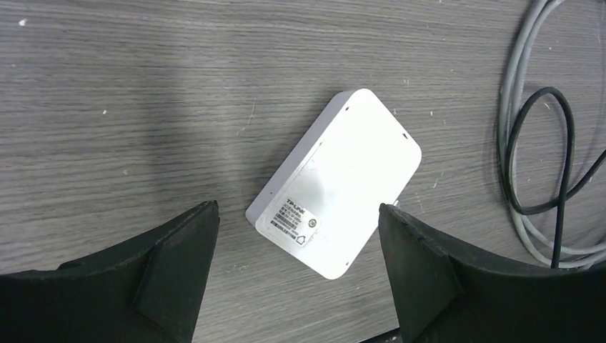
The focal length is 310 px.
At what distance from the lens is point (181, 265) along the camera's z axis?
0.341 ft

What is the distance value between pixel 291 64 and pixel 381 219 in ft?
0.33

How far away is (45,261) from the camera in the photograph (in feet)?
0.48

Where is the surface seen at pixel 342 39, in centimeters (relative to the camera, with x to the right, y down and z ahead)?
(2.5, -8.3, 19.1)

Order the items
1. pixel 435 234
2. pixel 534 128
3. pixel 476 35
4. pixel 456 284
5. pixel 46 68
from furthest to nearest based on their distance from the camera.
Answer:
1. pixel 534 128
2. pixel 476 35
3. pixel 46 68
4. pixel 435 234
5. pixel 456 284

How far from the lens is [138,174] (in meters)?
0.16

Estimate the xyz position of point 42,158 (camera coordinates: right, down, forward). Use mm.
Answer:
(-119, -7, 140)

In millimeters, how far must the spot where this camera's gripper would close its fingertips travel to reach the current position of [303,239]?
33

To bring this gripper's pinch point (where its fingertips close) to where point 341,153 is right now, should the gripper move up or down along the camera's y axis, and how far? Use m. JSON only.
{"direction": "up", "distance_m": 0.029}

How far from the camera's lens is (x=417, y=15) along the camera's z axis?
0.693 ft

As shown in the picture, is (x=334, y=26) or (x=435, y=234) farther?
(x=334, y=26)

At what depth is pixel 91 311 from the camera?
2.37 inches

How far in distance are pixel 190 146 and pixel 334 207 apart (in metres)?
0.09

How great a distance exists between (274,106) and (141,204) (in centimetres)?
9.0

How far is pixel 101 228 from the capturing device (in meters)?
0.15

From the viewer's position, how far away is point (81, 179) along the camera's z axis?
0.15 meters

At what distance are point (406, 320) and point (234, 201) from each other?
110 millimetres

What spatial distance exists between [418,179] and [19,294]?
0.23 meters

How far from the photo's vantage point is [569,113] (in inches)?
11.11

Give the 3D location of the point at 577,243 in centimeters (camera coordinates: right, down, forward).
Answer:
(31.4, 8.0, 34.9)

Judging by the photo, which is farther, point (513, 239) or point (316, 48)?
point (513, 239)

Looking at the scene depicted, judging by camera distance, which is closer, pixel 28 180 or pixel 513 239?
pixel 28 180

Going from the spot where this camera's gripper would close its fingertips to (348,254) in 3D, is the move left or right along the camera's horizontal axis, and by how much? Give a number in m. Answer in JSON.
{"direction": "right", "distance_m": 0.031}

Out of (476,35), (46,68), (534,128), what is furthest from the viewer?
(534,128)

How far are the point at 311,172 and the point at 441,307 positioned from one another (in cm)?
10.1

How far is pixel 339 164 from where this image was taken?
6.97 inches

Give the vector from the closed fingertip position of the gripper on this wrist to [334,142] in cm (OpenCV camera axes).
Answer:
(2.0, -3.5, 2.4)
